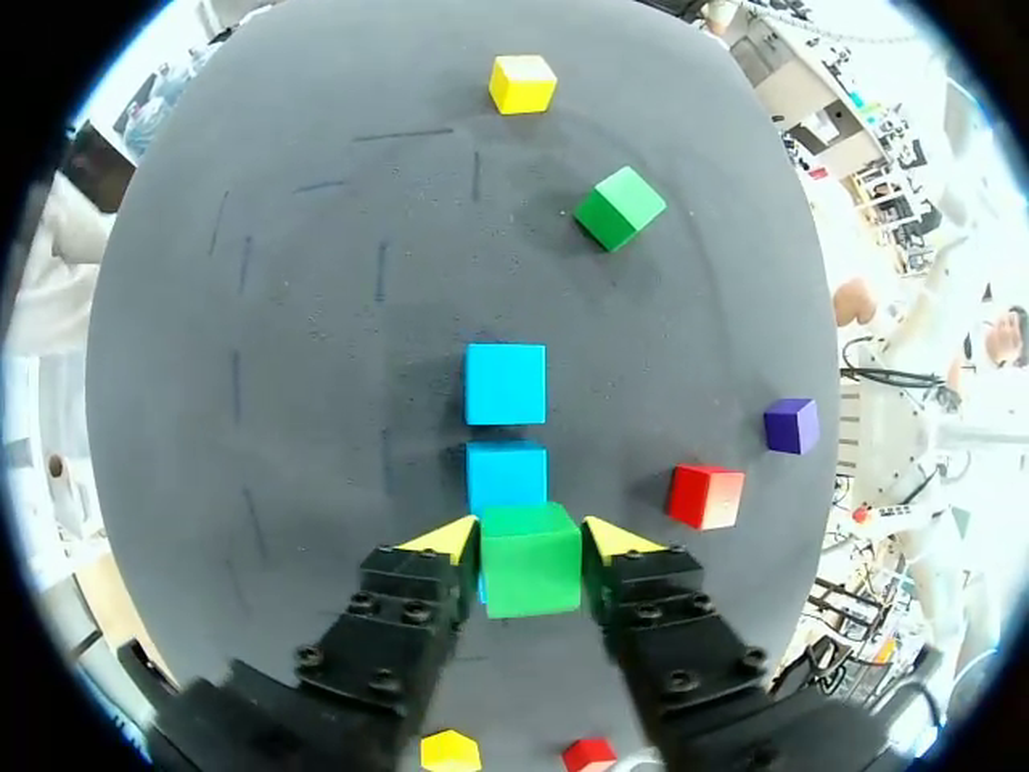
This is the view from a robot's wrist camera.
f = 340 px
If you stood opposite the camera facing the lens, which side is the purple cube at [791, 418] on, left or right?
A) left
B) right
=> A
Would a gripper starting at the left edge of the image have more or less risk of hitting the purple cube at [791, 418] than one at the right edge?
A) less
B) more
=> A
